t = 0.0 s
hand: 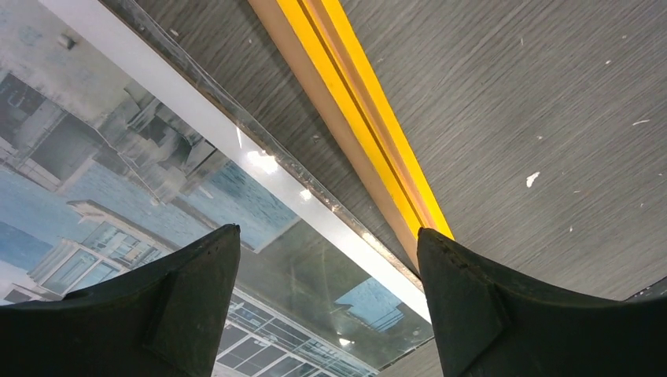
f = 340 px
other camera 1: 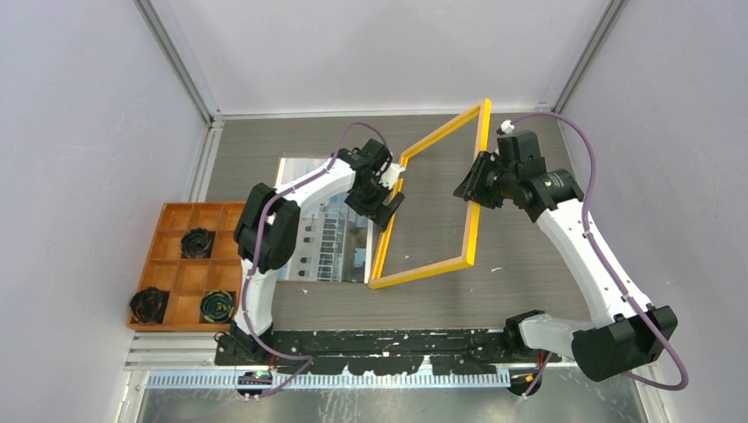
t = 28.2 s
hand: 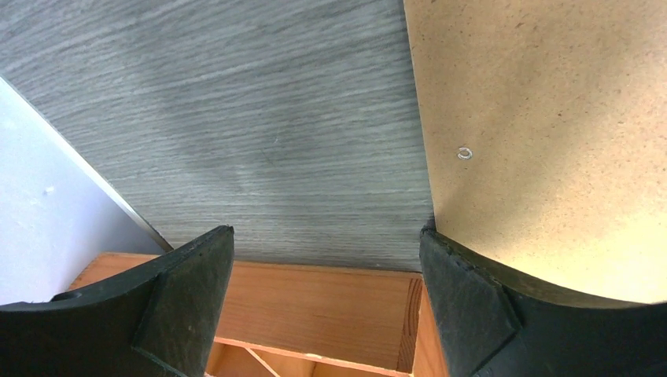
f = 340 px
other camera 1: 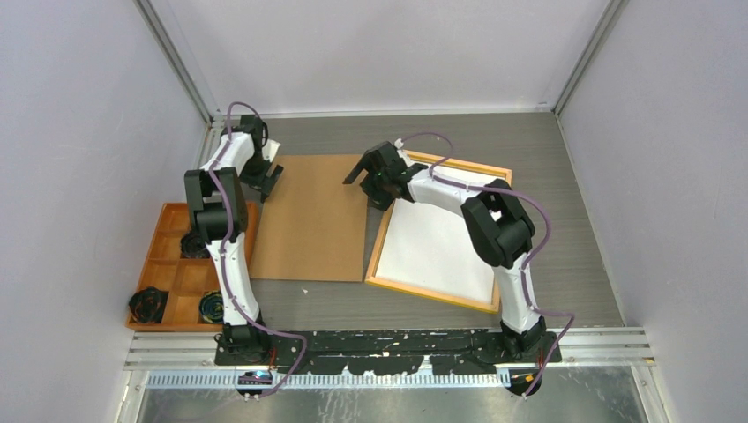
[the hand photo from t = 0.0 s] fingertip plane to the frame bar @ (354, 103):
4.4 cm.
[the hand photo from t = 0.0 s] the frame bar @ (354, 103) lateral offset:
1.2 cm to the right.
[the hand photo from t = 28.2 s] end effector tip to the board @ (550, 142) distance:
8.9 cm.
